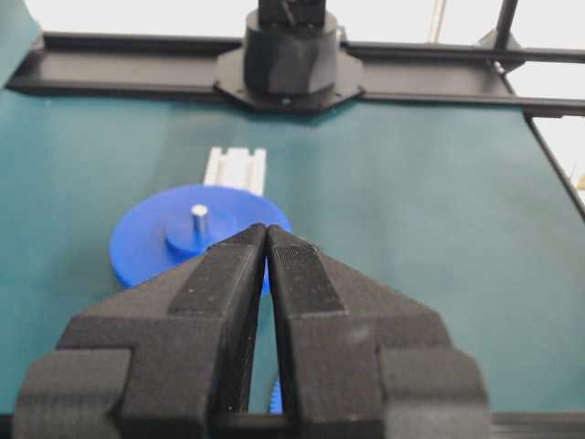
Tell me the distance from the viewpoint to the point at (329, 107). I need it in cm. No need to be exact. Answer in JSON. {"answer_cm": 79}
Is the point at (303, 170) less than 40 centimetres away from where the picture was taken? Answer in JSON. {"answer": false}
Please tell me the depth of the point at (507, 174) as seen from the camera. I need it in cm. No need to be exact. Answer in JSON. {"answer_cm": 70}
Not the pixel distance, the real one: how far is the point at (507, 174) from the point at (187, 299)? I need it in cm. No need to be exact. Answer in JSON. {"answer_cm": 66}
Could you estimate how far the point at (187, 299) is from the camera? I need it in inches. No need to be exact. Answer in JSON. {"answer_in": 4}
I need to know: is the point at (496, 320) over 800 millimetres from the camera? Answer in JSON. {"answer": false}
